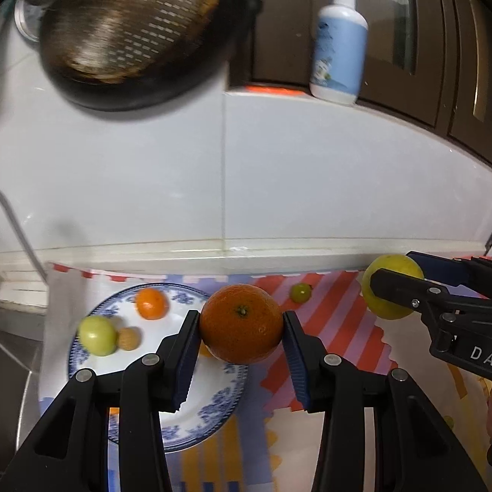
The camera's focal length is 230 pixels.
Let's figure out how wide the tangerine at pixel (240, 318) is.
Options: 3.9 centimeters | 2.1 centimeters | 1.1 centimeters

3.9 centimeters

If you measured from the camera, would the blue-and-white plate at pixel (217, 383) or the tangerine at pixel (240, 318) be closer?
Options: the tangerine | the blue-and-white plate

the tangerine

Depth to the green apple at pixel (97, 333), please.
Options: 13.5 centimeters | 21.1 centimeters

21.1 centimeters

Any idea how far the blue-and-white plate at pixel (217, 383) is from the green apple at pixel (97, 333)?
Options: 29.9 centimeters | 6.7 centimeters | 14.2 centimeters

14.2 centimeters

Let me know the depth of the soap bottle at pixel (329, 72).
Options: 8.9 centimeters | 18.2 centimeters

18.2 centimeters

